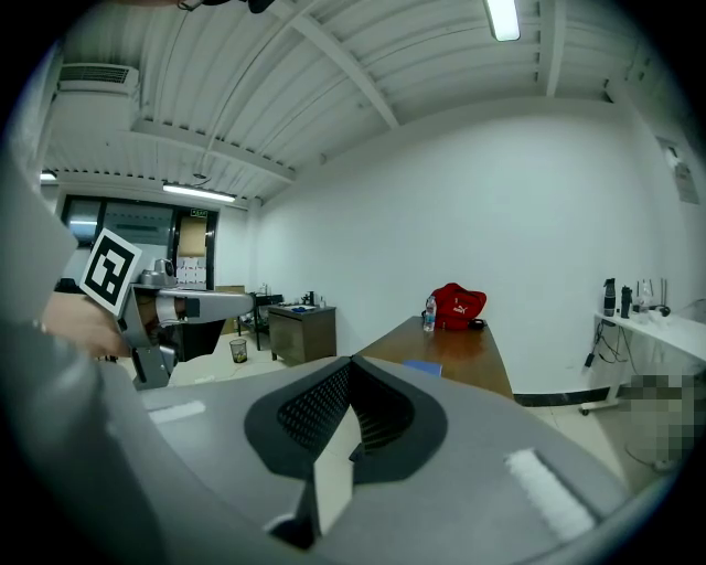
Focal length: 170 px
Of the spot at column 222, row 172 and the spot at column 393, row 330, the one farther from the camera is the spot at column 222, row 172.
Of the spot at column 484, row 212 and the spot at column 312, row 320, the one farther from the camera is the spot at column 312, row 320.
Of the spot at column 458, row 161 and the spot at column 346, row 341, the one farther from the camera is the spot at column 346, row 341.
